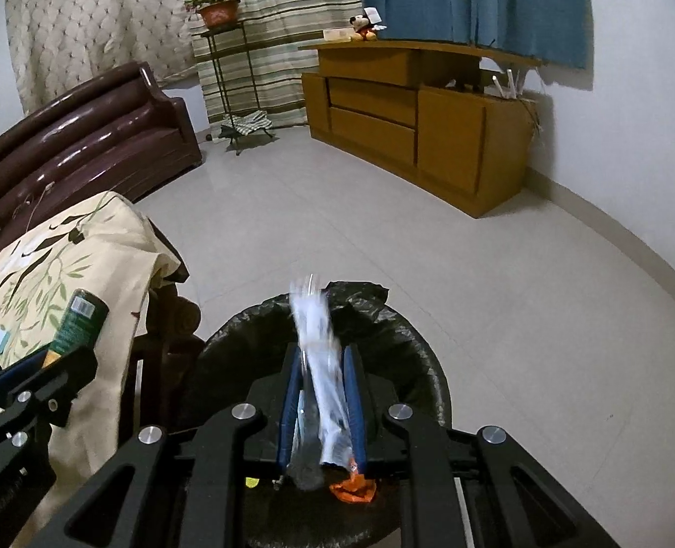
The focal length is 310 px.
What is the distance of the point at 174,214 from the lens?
145.6cm

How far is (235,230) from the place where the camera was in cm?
126.5

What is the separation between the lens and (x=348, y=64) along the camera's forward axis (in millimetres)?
1241

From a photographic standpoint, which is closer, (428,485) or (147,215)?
(428,485)

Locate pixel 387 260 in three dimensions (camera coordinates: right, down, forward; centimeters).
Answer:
(17.2, -4.8, 104.2)

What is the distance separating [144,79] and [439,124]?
2.203 meters

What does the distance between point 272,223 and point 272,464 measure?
1.268 meters

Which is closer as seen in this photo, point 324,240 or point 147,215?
point 324,240

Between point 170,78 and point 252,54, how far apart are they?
759mm

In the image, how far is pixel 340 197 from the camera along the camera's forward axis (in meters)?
1.373

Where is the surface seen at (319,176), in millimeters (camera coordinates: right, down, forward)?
(-93, -507, 1544)

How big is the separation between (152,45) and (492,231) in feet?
8.911

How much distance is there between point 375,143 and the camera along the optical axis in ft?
4.791

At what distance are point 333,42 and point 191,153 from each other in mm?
1179

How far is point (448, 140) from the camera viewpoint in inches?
42.09

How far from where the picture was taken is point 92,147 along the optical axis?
1516 millimetres

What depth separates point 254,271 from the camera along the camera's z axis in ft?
3.500

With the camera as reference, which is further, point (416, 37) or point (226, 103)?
point (226, 103)

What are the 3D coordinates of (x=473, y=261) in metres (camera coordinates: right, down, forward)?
(0.478, -0.044, 0.999)

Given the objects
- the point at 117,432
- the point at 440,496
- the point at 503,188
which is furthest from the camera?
the point at 503,188

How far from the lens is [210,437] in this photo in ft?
0.207

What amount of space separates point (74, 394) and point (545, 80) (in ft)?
5.520

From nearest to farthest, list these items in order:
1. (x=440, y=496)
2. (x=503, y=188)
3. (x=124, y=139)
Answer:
(x=440, y=496)
(x=503, y=188)
(x=124, y=139)
